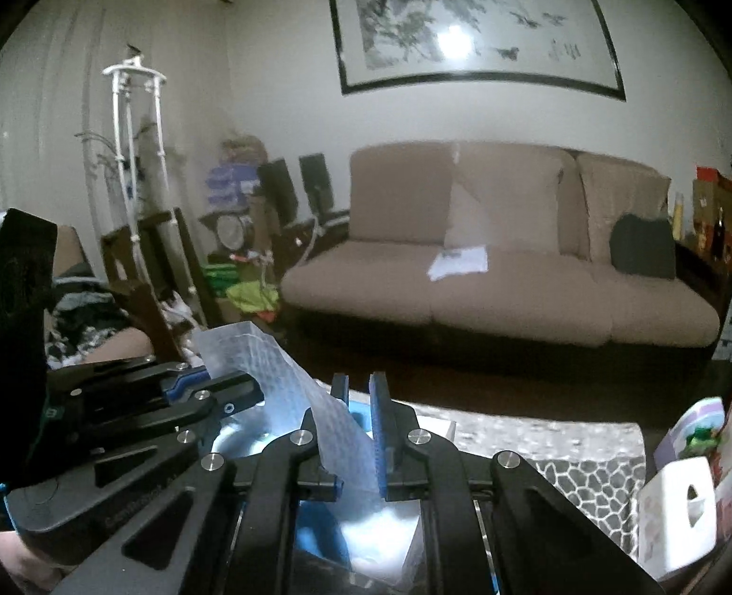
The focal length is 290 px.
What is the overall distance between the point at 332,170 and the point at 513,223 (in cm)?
111.1

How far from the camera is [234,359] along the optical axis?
0.130 m

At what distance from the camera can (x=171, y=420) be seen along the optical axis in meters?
0.084

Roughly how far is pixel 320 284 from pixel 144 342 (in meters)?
0.706

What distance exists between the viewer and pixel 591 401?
759 millimetres

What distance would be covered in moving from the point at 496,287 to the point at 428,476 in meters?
0.917

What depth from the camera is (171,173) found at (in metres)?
1.382

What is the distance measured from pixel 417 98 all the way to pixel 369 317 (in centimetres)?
125.2

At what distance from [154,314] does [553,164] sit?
1.761 meters

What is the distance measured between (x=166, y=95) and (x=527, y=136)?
2133 millimetres

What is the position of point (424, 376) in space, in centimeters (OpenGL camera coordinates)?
(21.9, -29.3, -105.0)

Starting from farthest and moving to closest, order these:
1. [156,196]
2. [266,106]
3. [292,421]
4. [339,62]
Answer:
[266,106] → [339,62] → [156,196] → [292,421]

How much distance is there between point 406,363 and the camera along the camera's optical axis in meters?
1.106

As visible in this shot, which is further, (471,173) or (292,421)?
(471,173)

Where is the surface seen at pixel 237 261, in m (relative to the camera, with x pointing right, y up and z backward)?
(-0.663, 0.191, -1.402)

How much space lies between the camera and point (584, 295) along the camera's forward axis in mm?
788

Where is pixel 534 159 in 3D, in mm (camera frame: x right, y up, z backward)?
(770, 628, -1059)

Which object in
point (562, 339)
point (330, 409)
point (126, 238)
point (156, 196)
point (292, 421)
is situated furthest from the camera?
point (156, 196)

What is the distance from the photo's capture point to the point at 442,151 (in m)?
1.235

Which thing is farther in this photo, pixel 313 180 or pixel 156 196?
pixel 313 180

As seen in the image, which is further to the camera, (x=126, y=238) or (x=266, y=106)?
(x=266, y=106)

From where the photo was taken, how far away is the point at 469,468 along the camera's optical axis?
7.1 cm

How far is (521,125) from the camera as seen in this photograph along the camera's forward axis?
1.182 meters
